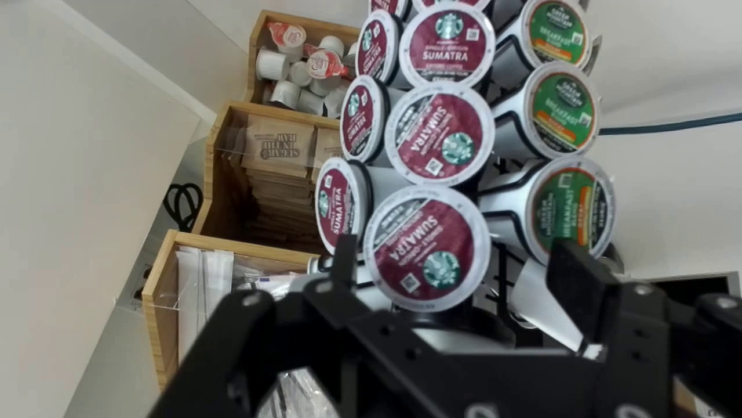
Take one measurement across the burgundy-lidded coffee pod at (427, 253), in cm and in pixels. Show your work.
True span ≈ 5.2 cm
Opposite edges: (427, 186), (427, 312)
Span in the image = 312 − 186 = 126 px
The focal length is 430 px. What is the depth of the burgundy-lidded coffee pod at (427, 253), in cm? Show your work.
Depth = focal length × true span ÷ span in the image = 430 × 5.2 ÷ 126 = 17.7 cm
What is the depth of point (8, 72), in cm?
34.2
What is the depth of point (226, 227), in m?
0.45
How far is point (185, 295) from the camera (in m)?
0.35
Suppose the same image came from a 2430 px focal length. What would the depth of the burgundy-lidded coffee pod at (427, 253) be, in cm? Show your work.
Depth = focal length × true span ÷ span in the image = 2430 × 5.2 ÷ 126 = 100.3 cm
